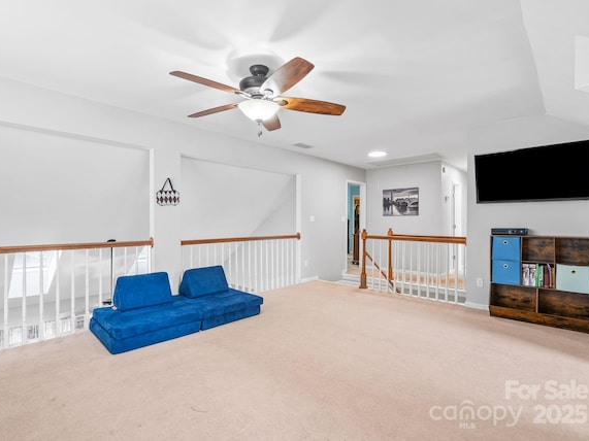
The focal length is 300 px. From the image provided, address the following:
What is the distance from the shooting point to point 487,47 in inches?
88.3

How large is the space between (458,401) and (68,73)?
394 cm

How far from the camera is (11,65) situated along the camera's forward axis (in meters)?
2.40

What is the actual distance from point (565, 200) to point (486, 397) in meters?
2.77

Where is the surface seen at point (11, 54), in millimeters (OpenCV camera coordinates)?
(-2183, -1285, 2235)

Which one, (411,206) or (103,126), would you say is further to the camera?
(411,206)

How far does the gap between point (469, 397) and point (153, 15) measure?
3191 mm

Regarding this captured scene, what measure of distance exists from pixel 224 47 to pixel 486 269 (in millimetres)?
4115

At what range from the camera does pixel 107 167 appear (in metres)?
3.78

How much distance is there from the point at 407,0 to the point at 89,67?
2465mm

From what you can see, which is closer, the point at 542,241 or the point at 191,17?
the point at 191,17

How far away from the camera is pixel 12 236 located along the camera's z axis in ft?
12.4

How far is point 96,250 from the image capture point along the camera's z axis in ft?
16.0

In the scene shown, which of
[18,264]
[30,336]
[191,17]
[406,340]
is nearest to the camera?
[191,17]

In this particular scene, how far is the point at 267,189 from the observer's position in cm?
582

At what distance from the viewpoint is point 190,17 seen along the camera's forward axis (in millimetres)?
1854

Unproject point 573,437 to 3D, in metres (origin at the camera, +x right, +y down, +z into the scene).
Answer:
(1.52, 1.19, 1.73)

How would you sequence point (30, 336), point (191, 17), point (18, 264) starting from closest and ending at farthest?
point (191, 17)
point (18, 264)
point (30, 336)

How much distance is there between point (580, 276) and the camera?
332 centimetres

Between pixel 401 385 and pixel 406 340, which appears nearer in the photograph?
pixel 401 385

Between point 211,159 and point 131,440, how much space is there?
339cm

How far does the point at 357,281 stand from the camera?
642 centimetres

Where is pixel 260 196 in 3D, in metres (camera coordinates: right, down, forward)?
(-0.67, -0.47, 5.83)
